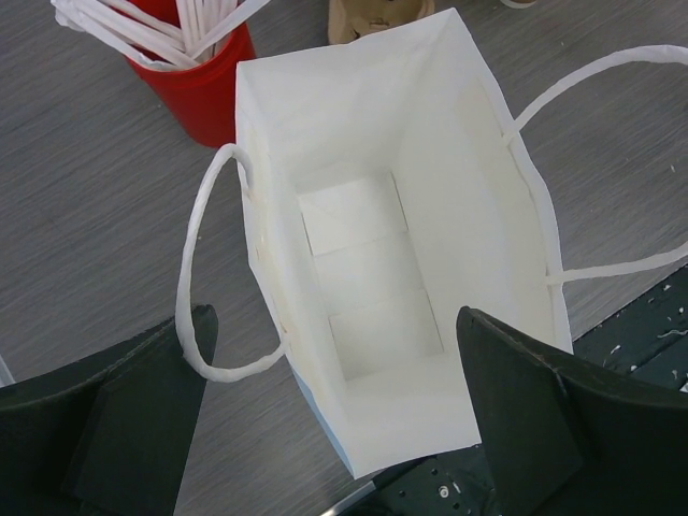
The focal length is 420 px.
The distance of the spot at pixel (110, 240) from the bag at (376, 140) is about 0.313 m.
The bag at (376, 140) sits 0.364 m from the camera.
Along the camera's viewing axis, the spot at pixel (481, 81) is 0.212 m out.
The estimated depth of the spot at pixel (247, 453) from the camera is 0.439 m.
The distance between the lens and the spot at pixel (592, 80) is 0.494 m.
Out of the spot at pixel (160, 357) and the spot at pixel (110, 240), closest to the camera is the spot at pixel (160, 357).
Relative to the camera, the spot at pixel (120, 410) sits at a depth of 0.085 m.
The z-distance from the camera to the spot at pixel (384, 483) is 0.438 m.
